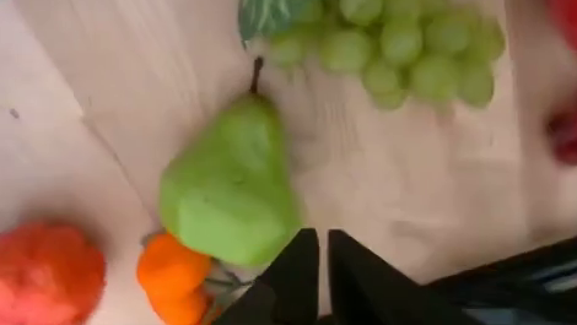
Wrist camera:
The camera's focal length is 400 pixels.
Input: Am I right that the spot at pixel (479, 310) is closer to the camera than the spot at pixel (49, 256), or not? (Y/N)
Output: N
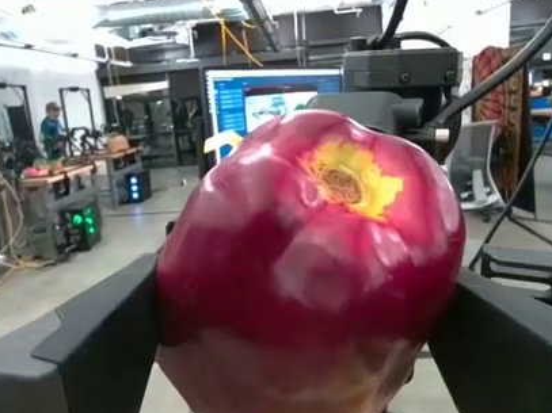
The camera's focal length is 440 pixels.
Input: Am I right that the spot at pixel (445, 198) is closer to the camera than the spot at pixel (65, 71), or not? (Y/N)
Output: Y
